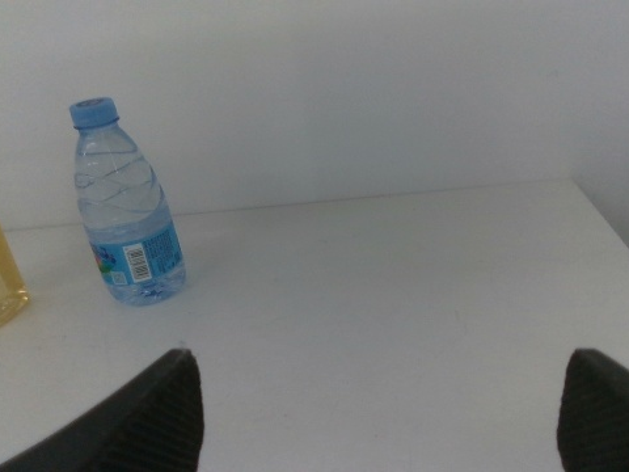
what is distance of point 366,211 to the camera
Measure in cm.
62.3 cm

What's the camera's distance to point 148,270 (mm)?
493 mm

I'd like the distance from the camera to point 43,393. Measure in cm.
41.5 cm

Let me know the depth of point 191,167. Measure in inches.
25.7 in

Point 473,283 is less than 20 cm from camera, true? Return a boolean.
false

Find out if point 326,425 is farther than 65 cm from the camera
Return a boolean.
false

